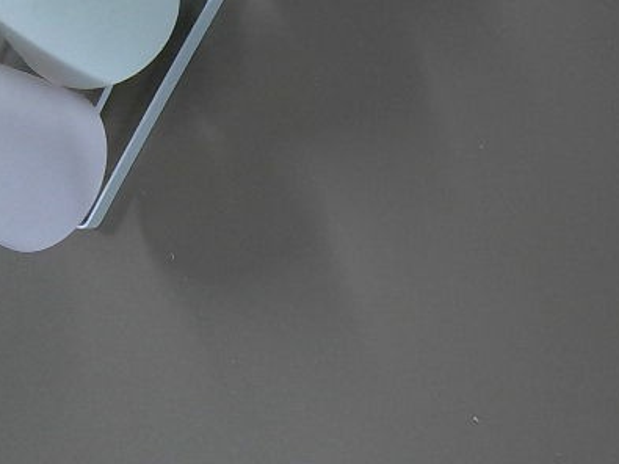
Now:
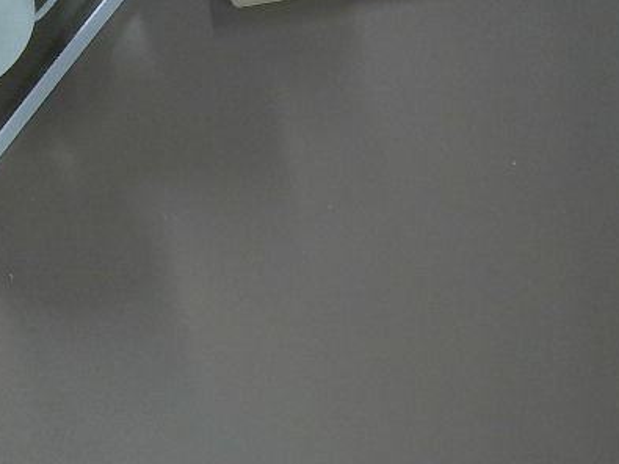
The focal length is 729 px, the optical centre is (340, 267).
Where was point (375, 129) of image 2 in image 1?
[520, 58]
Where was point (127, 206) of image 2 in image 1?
[275, 172]
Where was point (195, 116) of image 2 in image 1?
[332, 72]
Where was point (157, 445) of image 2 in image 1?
[334, 404]
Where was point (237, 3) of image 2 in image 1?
out of view
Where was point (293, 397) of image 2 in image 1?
[465, 343]
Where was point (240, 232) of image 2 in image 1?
[392, 184]
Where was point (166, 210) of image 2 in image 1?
[315, 171]
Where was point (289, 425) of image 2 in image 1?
[463, 372]
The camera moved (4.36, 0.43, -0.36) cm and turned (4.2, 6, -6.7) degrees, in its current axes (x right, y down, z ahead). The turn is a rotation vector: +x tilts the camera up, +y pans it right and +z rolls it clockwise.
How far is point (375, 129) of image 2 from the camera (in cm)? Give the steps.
In image 1: (520, 58)
Lens distortion: small
Corrected for the turn = (520, 58) rotated by (-4.2, -6, 6.7) degrees = (458, 135)
Disparity in x = 458 − 375 = 83 px
Pixels from centre = 458 − 340 = 118 px
Depth = (focal length × move right − pixels from centre × move ahead) / disparity = (729 × 4.36 − 118 × (-0.36)) / 83 = (3178.44 − (-42.48)) / 83 = 3220.92 / 83 = 38.8 cm
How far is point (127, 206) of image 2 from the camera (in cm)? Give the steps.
In image 1: (275, 172)
Lens distortion: small
Corrected for the turn = (275, 172) rotated by (-4.2, -6, 6.7) degrees = (207, 213)
Disparity in x = 207 − 127 = 80 px
Pixels from centre = 207 − 340 = -133 px
Depth = (focal length × move right − pixels from centre × move ahead) / disparity = (729 × 4.36 − (-133) × (-0.36)) / 80 = (3178.44 − 47.88) / 80 = 3130.56 / 80 = 39.1 cm
